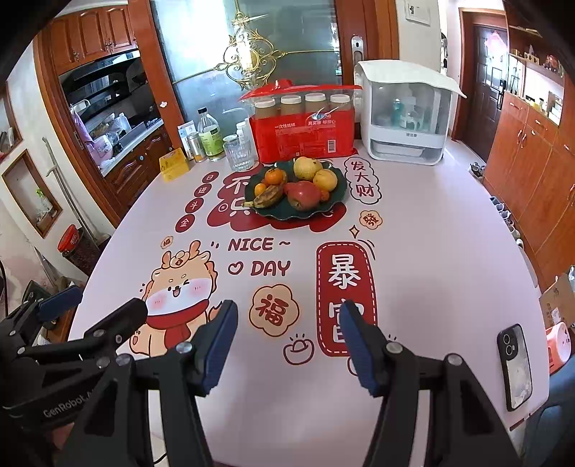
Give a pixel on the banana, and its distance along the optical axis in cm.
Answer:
(268, 197), 45.9 cm

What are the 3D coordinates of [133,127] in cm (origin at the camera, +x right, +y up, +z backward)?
(-129.3, 99.8, -128.7)

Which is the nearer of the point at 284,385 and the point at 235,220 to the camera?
the point at 284,385

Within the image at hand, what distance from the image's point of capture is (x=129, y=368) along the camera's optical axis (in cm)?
6.2

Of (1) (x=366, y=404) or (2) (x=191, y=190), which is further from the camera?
(2) (x=191, y=190)

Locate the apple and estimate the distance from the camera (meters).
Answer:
(304, 195), 0.419 meters

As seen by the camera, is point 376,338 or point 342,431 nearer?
point 376,338

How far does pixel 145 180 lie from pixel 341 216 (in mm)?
1662

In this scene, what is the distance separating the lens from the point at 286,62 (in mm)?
520

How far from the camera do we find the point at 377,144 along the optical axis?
53.7 cm

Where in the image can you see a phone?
(514,366)

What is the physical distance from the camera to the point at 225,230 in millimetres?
467

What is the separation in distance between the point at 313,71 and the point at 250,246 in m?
0.598

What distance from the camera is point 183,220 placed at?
0.516 meters

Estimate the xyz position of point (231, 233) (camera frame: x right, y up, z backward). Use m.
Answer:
(-0.121, 0.029, -0.457)

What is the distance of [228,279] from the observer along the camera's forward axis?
15.17 inches

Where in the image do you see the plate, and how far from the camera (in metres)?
(341, 194), 0.455 metres

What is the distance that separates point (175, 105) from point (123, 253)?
1.859 feet

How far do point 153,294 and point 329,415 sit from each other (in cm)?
38.6

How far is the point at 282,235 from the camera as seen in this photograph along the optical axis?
435 mm

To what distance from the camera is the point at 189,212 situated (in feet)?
1.746
